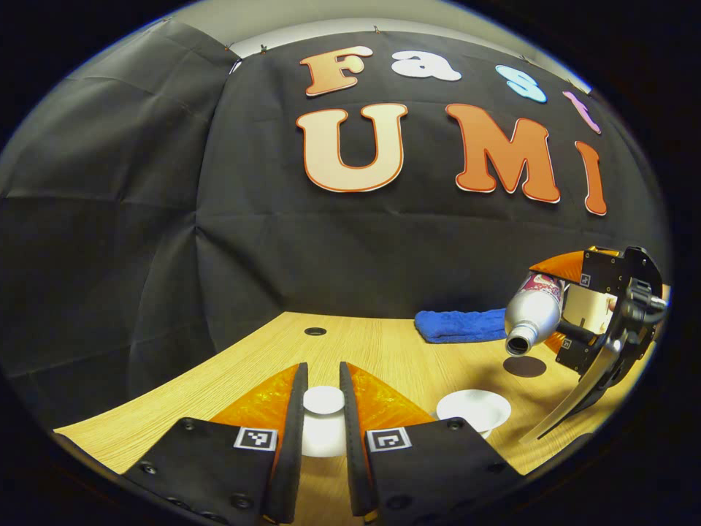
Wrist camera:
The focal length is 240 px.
nearer the camera? the counter at (384, 346) or the surface at (209, 200)
the counter at (384, 346)
Along the viewing direction, how far away is the teacup lid at (323, 399)?
9.7cm
How far away does the surface at (168, 306) sit from the point where this was shot?
46.2cm
In three-dimensional space, how far apart are the surface at (209, 200) and the blue cloth at (460, 326)?
79.7cm
how far away is the surface at (374, 416) from the camera in this shot
8.3cm
